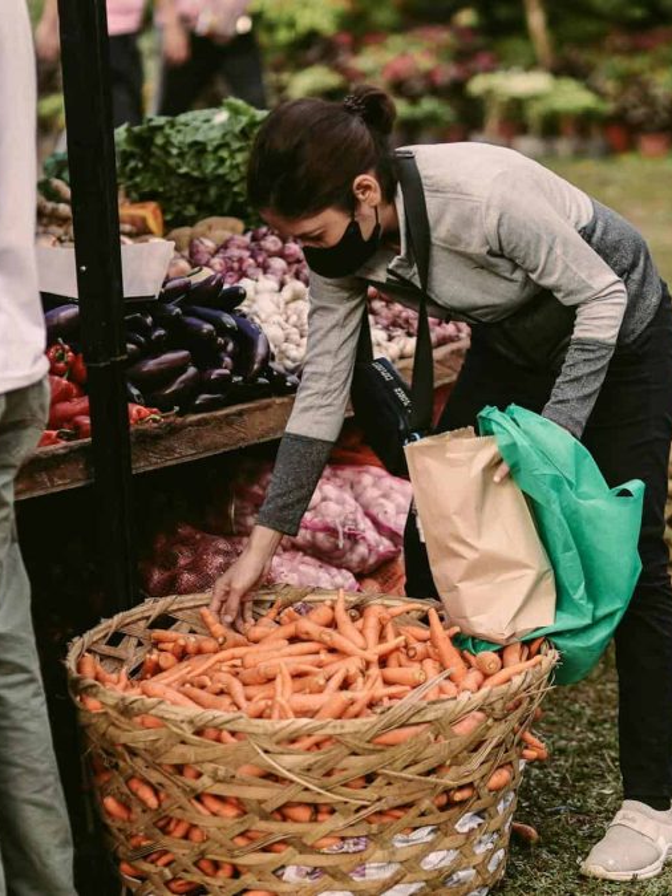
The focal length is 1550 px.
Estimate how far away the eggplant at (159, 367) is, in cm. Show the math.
Endpoints: (128, 380), (191, 359)
Actual size ≈ 14.8 cm
Size in the image = √((191 − 128)² + (380 − 359)²) = 66 px
Depth = focal length × actual size ÷ size in the image = 1550 × 14.8 ÷ 66 = 347.6 cm
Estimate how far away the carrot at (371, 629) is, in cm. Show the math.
Endpoints: (371, 605), (371, 648)
Actual size ≈ 8.6 cm
Size in the image = 648 − 605 = 43 px
Depth = focal length × actual size ÷ size in the image = 1550 × 8.6 ÷ 43 = 310.0 cm
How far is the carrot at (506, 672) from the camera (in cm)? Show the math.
Endpoints: (483, 686), (537, 659)
Actual size ≈ 11.1 cm
Size in the image = √((537 − 483)² + (686 − 659)²) = 60 px
Depth = focal length × actual size ÷ size in the image = 1550 × 11.1 ÷ 60 = 286.8 cm
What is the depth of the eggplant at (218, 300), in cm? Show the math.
Endpoints: (191, 304), (243, 287)
Actual size ≈ 13.6 cm
Size in the image = √((243 − 191)² + (304 − 287)²) = 55 px
Depth = focal length × actual size ÷ size in the image = 1550 × 13.6 ÷ 55 = 383.3 cm
